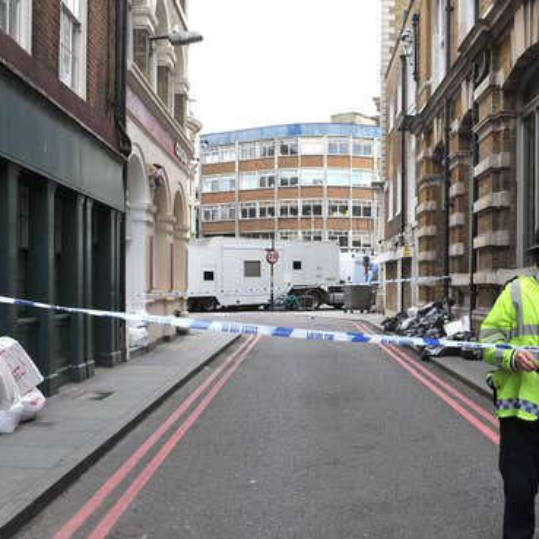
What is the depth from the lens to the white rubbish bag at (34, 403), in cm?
842.2
